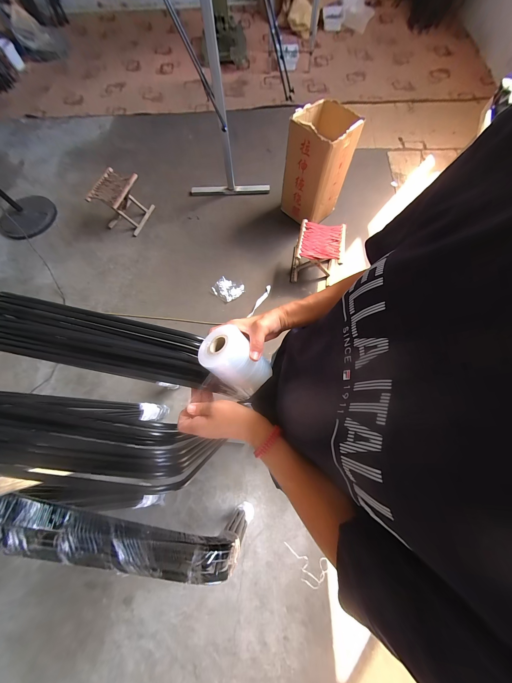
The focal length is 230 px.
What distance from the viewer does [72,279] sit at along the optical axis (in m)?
1.492

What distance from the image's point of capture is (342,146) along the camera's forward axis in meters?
1.184

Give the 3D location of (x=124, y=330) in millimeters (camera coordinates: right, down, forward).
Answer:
(-223, -18, 384)

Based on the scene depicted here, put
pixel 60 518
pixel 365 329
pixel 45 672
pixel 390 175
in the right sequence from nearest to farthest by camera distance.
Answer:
pixel 365 329, pixel 60 518, pixel 45 672, pixel 390 175

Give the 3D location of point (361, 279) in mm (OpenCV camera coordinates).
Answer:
(101, -59, 216)

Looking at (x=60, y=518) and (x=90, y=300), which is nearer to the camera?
(x=60, y=518)

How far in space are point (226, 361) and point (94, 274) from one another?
177.5 cm

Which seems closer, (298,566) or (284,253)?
(298,566)

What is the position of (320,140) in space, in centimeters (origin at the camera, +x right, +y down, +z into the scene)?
(32.4, -101.2, 113.7)

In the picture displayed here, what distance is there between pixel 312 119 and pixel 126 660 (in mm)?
2648

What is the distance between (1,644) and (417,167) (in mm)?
3491

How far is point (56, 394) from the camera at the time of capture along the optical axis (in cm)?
127.4

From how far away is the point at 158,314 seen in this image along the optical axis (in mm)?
1441

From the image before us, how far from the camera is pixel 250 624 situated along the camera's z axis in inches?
37.54

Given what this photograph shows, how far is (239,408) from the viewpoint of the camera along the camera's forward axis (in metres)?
0.310

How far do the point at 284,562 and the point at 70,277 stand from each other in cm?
202.6

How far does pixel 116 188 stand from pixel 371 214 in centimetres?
185.2

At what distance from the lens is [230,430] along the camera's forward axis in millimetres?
299

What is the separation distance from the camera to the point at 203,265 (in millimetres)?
1557

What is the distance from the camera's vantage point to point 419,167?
5.532ft

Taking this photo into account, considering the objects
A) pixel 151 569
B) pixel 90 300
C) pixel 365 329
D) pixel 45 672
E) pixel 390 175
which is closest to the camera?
pixel 365 329

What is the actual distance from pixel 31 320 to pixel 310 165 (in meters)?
1.465

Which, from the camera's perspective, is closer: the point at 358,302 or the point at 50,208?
the point at 358,302
